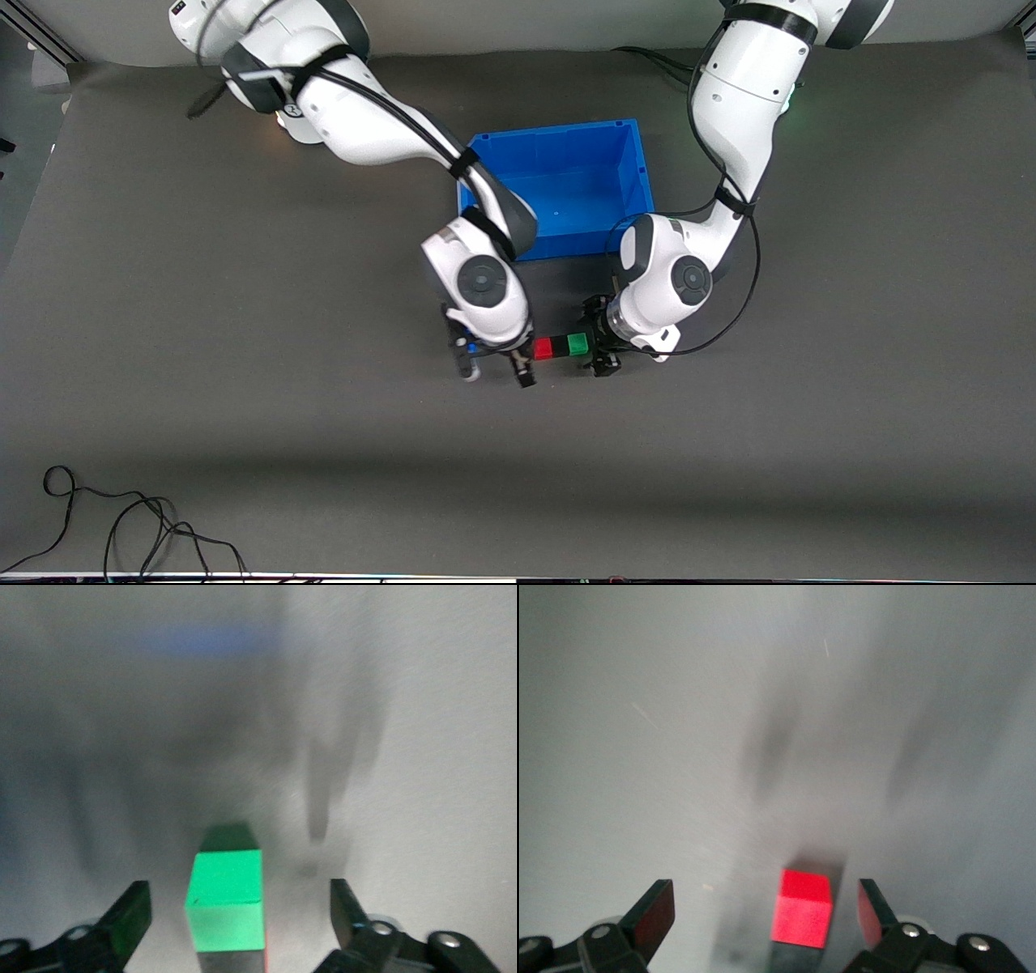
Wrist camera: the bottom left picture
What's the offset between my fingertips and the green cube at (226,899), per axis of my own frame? 5 millimeters left / 13 millimeters up / 25 millimeters back
